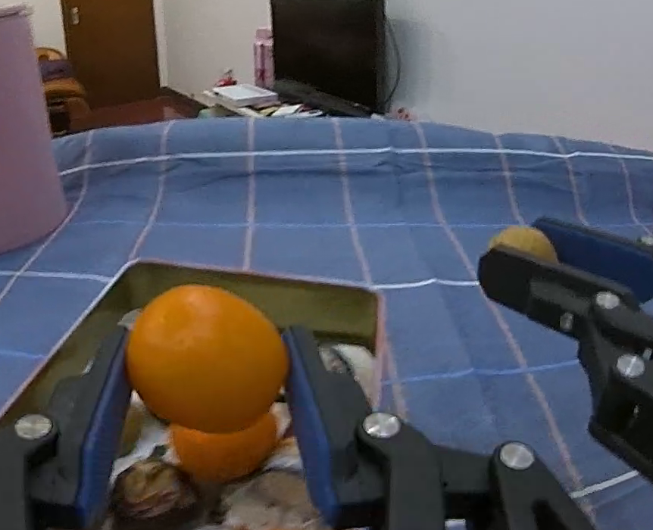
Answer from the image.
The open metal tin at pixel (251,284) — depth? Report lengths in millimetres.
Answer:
259 millimetres.
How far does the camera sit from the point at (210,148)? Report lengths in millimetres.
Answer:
439 millimetres.
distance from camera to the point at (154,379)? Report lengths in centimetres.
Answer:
9.4 centimetres.
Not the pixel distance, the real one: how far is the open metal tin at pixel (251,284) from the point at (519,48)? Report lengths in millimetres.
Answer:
1327 millimetres.
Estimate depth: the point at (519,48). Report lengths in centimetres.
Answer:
121.8 centimetres.
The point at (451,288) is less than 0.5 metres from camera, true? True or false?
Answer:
True.
